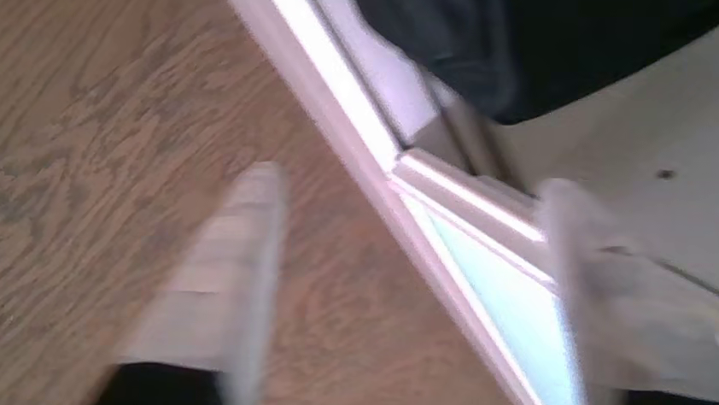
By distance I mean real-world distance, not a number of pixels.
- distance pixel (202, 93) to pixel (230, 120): 28 millimeters.
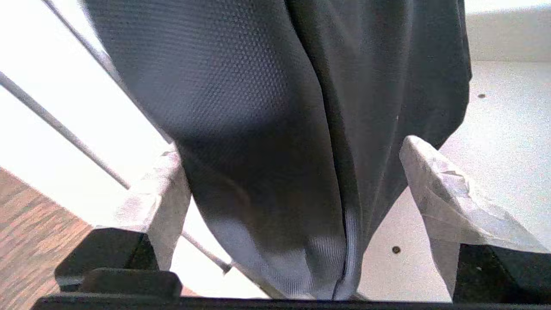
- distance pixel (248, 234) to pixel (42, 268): 200 millimeters.
